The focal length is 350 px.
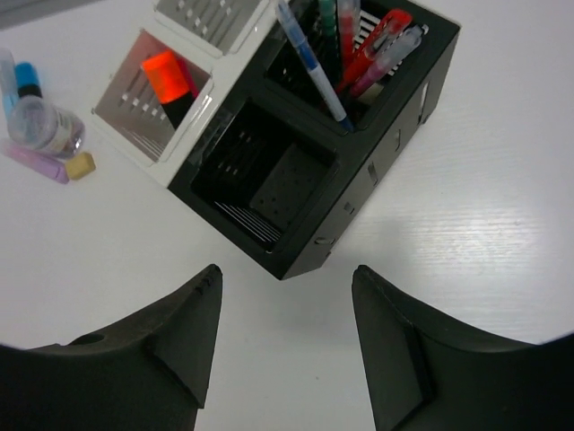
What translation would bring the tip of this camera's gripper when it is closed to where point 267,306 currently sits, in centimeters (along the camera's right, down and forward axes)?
(-2.2, 6.6, 20.9)

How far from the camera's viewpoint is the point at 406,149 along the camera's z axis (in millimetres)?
332

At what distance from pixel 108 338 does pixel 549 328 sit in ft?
1.116

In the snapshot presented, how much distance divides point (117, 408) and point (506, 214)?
1.083 feet

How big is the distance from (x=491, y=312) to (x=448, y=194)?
109 millimetres

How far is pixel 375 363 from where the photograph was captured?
0.353ft

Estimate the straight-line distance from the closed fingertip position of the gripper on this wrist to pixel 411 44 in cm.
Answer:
15.0

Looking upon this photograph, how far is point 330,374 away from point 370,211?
161mm

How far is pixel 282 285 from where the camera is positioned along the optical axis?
355 mm

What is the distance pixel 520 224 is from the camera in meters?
0.302

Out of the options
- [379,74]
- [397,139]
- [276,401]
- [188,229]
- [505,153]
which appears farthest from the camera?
[188,229]

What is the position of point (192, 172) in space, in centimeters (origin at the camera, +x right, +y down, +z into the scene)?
(-6.9, -3.1, 24.5)

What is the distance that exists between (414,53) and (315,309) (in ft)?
0.777

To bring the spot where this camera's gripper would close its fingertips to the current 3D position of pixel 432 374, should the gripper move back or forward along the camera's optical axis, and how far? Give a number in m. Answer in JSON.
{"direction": "back", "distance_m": 0.084}

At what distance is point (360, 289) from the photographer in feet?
0.424

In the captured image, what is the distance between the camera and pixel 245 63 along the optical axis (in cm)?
24.1

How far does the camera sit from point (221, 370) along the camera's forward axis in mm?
367

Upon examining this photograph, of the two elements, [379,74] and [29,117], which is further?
[29,117]

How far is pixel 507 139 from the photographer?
0.309 m

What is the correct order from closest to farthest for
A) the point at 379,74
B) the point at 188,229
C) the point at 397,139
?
the point at 379,74 → the point at 397,139 → the point at 188,229

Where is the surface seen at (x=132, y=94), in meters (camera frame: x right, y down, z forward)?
(-0.133, -0.103, 0.292)

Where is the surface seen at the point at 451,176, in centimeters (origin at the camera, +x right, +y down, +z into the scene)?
(14.6, -3.8, 32.0)

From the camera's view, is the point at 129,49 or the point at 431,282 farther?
the point at 431,282

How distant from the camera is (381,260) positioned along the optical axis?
0.331 meters

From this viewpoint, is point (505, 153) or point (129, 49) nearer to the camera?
point (129, 49)

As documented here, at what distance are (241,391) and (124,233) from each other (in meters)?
0.222

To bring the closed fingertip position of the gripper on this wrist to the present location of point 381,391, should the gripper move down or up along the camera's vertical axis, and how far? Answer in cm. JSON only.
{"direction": "down", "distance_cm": 2.7}
